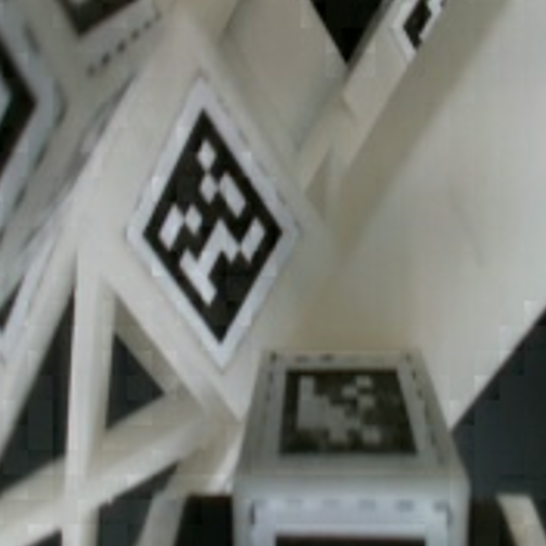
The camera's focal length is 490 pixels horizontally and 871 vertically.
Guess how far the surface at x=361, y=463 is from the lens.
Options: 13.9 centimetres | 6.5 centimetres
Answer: 6.5 centimetres
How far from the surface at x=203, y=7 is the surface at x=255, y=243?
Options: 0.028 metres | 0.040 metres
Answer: 0.028 metres
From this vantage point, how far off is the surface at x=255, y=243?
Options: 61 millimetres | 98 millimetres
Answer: 98 millimetres
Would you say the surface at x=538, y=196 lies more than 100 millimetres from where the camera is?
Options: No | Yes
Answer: No
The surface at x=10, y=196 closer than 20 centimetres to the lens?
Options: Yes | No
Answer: Yes
